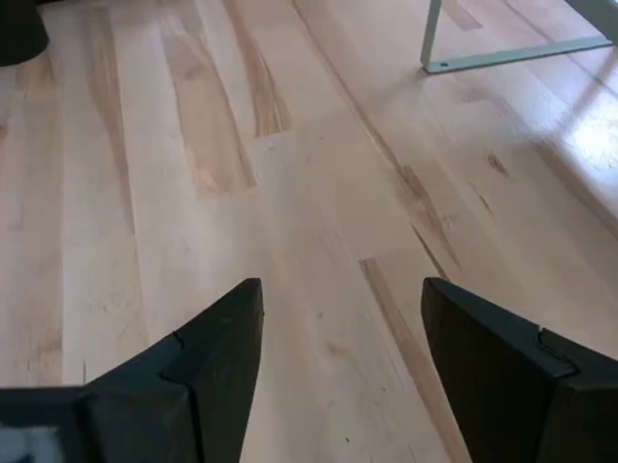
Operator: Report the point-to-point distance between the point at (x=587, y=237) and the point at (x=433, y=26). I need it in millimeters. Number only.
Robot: 202
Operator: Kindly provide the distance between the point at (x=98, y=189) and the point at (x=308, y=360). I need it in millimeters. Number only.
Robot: 194
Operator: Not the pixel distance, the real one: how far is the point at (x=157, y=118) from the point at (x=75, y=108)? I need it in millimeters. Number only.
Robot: 75
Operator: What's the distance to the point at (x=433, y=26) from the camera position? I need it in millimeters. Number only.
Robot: 338
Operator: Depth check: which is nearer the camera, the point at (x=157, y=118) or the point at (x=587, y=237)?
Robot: point at (x=587, y=237)
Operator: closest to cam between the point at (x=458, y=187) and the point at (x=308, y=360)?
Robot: point at (x=308, y=360)
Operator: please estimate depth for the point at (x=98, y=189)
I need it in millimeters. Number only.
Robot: 299
